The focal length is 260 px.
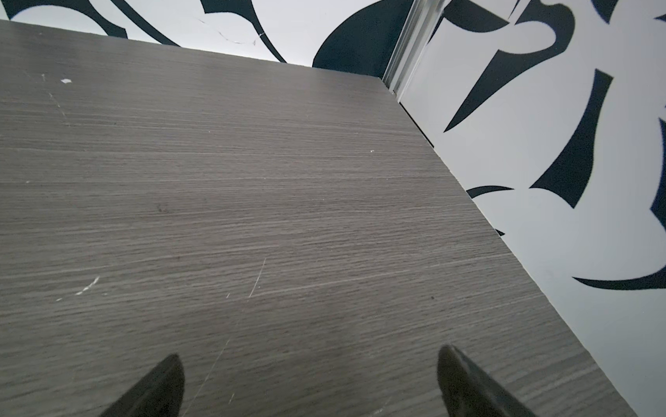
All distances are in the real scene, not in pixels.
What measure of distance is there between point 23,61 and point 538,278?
22.89 inches

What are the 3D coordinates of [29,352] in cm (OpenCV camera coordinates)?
(-14.3, 6.3, 11.5)

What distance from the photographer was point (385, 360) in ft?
0.532

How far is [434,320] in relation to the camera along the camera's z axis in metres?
0.191

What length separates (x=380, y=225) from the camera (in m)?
0.235

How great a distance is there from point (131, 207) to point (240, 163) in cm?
8.9

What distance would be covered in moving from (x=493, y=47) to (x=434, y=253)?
270 mm

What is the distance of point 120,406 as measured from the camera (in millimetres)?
66

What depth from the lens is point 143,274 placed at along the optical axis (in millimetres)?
150

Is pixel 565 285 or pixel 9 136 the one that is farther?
pixel 565 285

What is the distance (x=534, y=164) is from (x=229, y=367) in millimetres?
345

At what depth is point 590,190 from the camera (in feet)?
0.860

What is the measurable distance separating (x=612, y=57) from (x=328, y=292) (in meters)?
0.310

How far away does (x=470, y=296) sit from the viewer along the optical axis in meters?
0.216

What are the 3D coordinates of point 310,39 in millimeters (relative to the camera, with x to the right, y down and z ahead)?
(-36, -248, 406)

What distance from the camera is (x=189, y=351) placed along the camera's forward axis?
13.4 centimetres

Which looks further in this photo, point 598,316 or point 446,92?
point 446,92

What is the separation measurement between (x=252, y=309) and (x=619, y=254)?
0.314m

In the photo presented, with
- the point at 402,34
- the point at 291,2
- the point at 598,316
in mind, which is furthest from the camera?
the point at 402,34

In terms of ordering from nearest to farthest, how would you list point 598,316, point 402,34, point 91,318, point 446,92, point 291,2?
point 91,318 < point 598,316 < point 291,2 < point 446,92 < point 402,34

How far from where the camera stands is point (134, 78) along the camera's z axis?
0.274m

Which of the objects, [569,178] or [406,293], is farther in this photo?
[569,178]

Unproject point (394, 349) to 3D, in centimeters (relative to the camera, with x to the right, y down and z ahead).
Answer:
(3.7, 8.2, 16.8)
